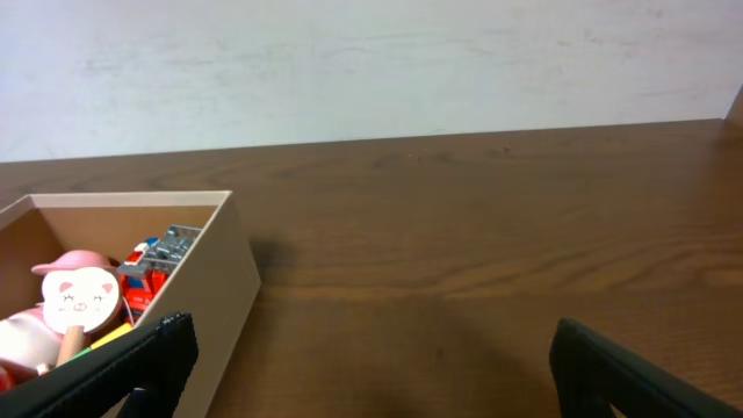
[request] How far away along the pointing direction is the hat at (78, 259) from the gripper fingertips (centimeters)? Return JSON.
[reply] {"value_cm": 18.0}
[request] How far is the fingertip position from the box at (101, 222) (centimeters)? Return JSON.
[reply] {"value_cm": 31.2}
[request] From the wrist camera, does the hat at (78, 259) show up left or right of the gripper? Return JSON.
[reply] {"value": "left"}
